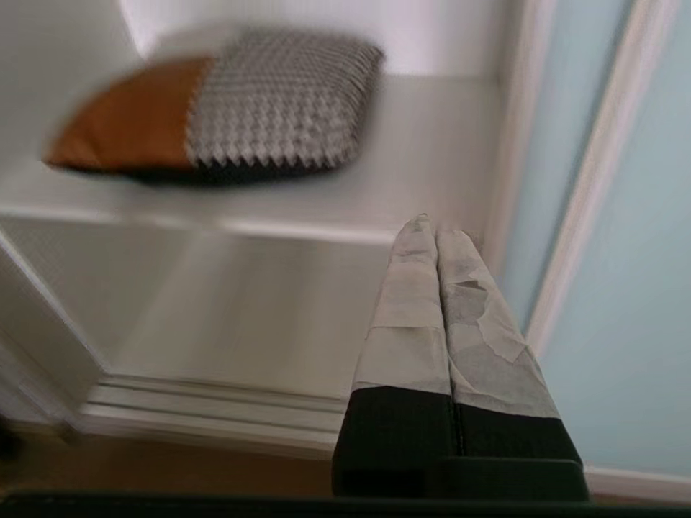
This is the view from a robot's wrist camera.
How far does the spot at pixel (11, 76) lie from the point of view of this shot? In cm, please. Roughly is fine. Around 70cm.
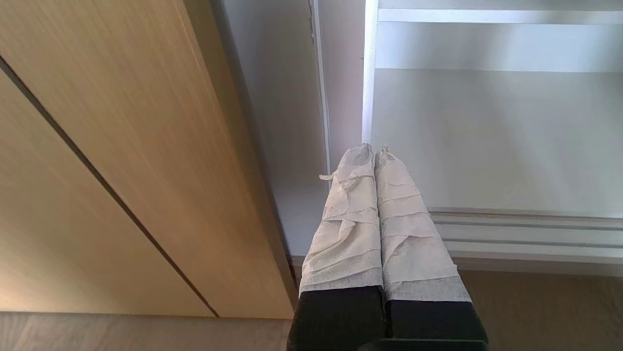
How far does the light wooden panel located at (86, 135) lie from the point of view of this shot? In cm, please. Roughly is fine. Around 35cm.
